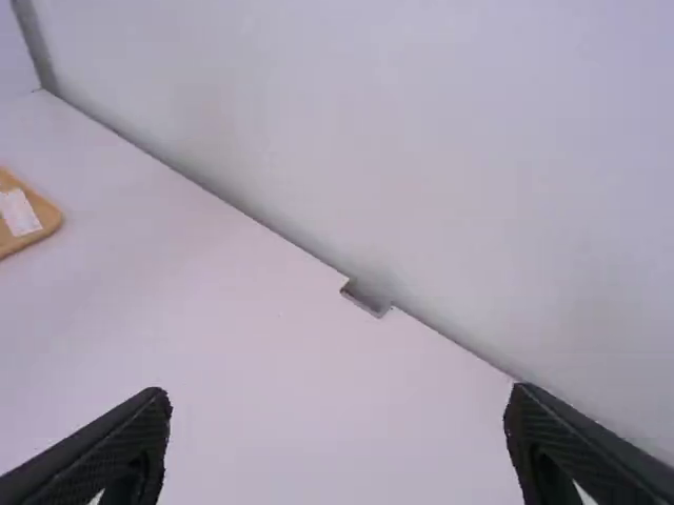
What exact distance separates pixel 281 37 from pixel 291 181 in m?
0.177

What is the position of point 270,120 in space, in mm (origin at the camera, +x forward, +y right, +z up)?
(528, -87, 176)

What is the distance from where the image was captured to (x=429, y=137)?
415mm

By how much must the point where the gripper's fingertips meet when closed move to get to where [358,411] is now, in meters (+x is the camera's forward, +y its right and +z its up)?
(0.327, 0.020, -0.123)

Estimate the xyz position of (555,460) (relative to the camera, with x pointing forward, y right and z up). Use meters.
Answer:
(0.075, 0.040, -0.037)

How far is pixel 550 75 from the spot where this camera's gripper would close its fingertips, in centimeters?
33.9

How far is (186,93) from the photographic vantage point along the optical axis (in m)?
0.593

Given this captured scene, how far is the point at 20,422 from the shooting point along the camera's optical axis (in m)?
0.365

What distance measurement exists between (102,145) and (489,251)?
0.632 metres

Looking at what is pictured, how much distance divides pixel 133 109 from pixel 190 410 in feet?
1.756

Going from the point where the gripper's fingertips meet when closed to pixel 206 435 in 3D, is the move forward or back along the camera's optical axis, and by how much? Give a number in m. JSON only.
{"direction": "forward", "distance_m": 0.287}

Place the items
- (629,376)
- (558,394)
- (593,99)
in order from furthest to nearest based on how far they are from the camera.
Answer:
(558,394) → (629,376) → (593,99)

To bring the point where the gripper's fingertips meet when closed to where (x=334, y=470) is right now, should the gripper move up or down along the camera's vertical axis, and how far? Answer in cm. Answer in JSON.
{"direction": "down", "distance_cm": 16.1}

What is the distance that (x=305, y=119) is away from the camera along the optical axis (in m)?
0.495

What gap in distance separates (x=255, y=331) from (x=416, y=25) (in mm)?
351

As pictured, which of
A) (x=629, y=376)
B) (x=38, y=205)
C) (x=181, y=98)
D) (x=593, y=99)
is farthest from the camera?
(x=181, y=98)

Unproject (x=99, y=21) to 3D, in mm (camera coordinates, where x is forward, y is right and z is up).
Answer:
(624, -364, 361)

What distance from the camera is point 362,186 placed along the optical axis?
1.628 feet

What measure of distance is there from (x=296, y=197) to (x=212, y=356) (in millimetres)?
243

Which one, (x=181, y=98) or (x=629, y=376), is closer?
(x=629, y=376)

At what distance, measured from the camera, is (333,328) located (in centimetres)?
49.2

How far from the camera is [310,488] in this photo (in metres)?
0.363

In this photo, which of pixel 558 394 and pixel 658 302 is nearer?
pixel 658 302

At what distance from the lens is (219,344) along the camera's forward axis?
452 millimetres

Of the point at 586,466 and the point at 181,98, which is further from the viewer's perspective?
the point at 181,98

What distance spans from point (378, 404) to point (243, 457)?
143 mm

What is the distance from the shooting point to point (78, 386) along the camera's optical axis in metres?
0.395
